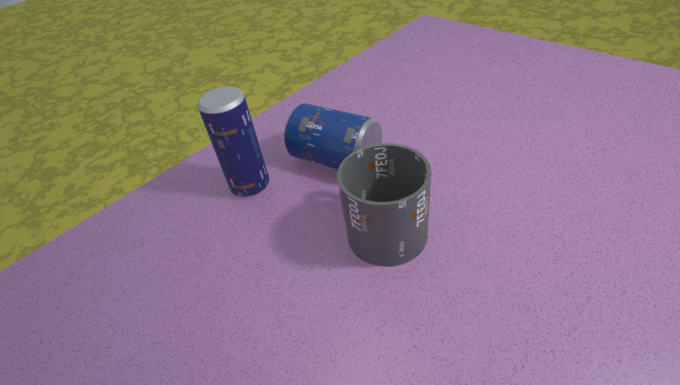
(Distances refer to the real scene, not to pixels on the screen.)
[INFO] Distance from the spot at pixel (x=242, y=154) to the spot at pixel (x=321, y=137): 98mm
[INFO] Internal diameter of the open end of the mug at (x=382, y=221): 84mm
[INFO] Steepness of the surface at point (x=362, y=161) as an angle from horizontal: 89°
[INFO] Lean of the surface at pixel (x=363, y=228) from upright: 1°
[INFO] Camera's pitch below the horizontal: 43°
